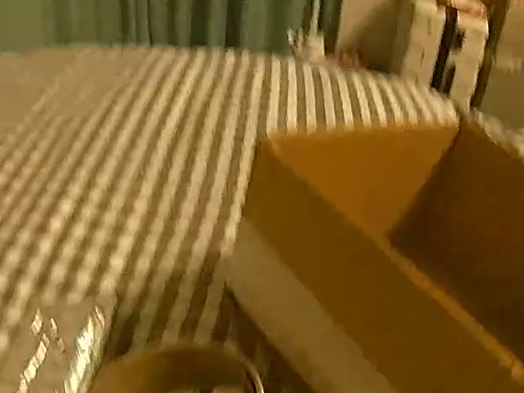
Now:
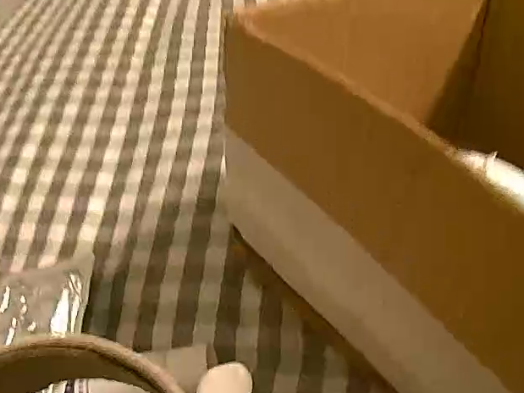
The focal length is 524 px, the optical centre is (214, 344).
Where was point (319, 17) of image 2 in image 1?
[318, 147]
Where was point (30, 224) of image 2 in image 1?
[62, 266]
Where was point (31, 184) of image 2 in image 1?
[65, 234]
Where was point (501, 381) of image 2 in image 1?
out of view
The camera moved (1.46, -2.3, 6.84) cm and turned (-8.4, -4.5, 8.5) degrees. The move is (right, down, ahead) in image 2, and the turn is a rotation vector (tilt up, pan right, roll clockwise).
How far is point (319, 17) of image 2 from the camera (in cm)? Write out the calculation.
Match in image 1: (318, 147)
Lens distortion: too large to triangulate
Depth by eye ≈ 16.0 cm
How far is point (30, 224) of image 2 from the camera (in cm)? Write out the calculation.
Match in image 1: (62, 266)
Lens distortion: too large to triangulate
Depth by eye ≈ 27.4 cm
